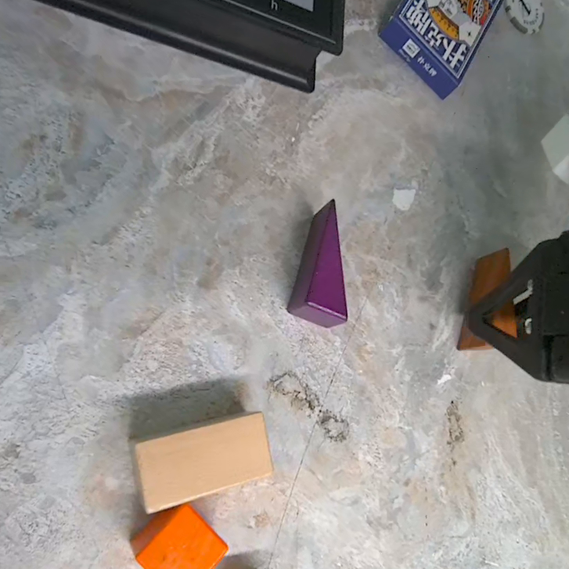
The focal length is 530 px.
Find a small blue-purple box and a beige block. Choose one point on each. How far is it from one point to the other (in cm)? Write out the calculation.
Small blue-purple box: pixel (434, 30), depth ≈ 33.7 cm
Beige block: pixel (210, 456), depth ≈ 23.8 cm
Difference across the image ≈ 26.2 cm
Depth difference = 33.7 - 23.8 = 9.9 cm
Total distance = √(difference across the image² + depth difference²) = √(26.2² + 9.9²) = 28.0 cm
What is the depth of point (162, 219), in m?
0.27
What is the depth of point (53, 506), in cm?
23.4
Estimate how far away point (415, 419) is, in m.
0.32
